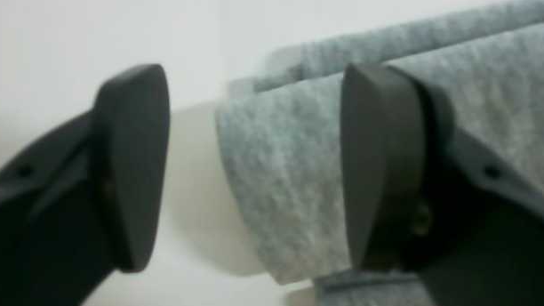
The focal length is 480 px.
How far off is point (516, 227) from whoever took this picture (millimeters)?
About 69 mm.
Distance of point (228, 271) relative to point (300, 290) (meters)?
Best guess: 0.029 m.
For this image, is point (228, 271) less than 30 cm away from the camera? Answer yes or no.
yes
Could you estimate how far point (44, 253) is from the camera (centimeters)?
About 7.4 cm from the camera.
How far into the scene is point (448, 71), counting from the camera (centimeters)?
14.9 cm from the camera.
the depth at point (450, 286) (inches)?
About 3.4 in.
